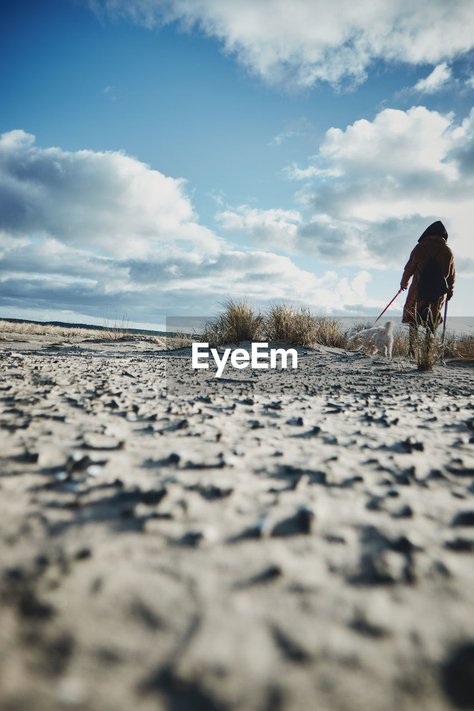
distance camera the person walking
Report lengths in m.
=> 4.84
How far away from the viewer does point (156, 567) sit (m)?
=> 1.41
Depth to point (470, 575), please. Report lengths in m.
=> 1.42
